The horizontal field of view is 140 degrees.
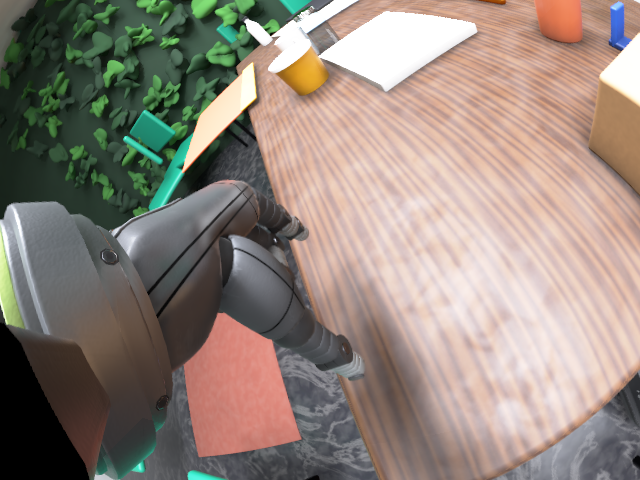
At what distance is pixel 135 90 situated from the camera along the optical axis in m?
1.873

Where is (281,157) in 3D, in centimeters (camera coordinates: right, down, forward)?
(-6.6, -14.2, 43.3)

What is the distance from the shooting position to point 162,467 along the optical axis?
128.0 cm

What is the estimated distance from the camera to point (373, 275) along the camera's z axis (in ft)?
0.800

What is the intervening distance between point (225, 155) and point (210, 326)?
2.910 meters

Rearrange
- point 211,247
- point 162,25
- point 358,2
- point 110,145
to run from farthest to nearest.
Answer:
point 110,145 > point 162,25 > point 358,2 > point 211,247

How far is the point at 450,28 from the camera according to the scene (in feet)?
0.991

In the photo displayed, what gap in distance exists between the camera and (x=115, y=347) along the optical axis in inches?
1.13

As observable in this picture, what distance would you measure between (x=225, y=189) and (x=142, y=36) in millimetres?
2693

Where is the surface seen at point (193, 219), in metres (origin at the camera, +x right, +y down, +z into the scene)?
(-0.036, -0.006, 0.068)

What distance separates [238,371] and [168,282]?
4.742 feet

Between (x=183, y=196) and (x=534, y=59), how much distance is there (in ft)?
11.171

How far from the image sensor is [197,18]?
154.7cm

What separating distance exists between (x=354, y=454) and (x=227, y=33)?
10.217 ft

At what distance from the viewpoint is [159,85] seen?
1.799 metres

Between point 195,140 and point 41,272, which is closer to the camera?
point 41,272

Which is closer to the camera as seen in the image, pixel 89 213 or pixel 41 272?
pixel 41 272

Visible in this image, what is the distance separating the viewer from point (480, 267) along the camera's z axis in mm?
187

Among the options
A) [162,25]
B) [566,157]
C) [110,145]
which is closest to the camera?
[566,157]

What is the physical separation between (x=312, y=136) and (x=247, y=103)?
14.57 inches

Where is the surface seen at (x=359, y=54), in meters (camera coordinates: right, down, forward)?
(0.076, -0.357, 0.415)

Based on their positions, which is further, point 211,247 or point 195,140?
point 195,140

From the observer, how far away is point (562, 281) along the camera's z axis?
5.47 inches
